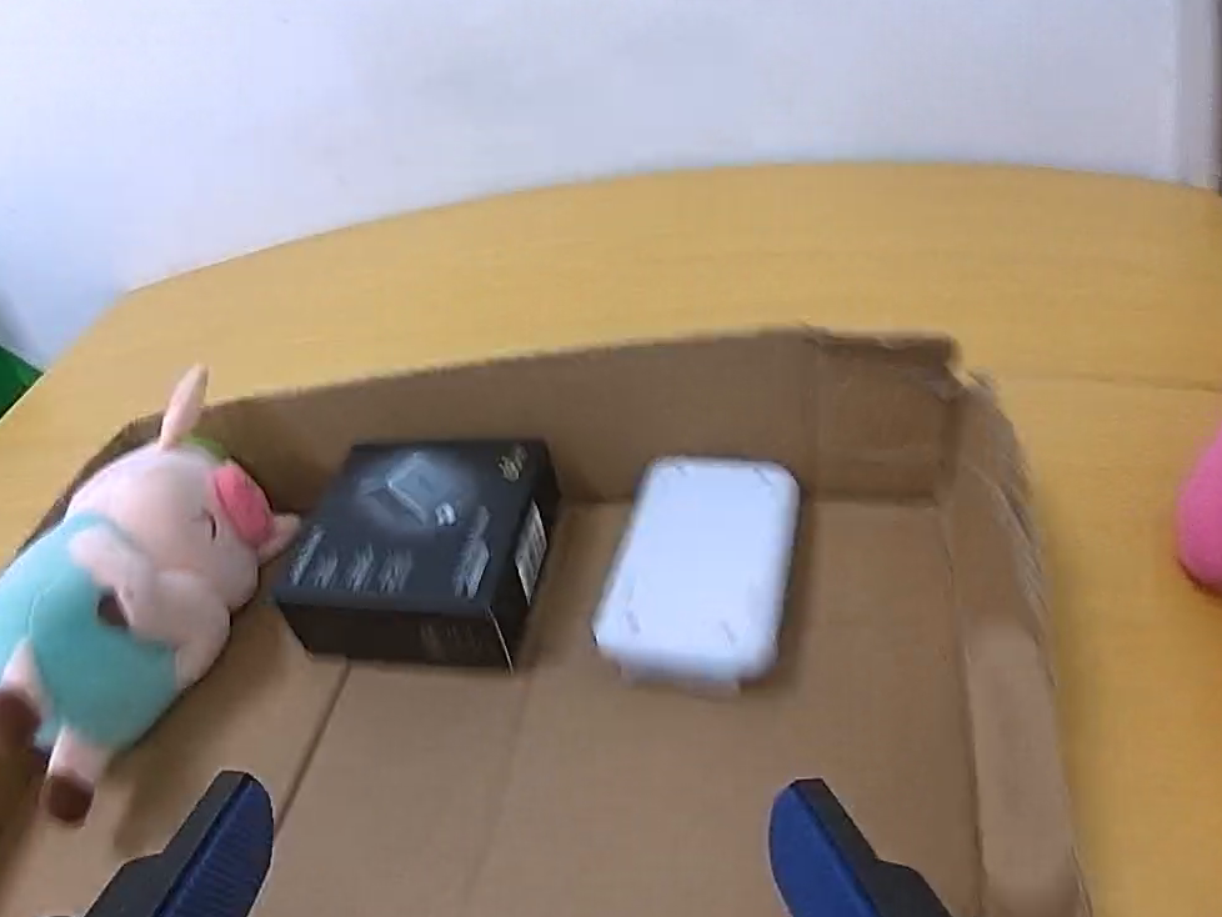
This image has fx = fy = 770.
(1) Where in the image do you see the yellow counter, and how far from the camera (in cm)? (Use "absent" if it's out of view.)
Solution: (x=765, y=245), 52.6 centimetres
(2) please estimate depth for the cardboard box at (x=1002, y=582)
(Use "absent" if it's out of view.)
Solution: 20.9 centimetres.
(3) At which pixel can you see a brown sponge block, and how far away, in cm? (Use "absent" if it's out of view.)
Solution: absent
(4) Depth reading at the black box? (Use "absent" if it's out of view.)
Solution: 30.6 centimetres.
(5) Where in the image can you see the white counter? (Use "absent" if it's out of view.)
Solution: absent
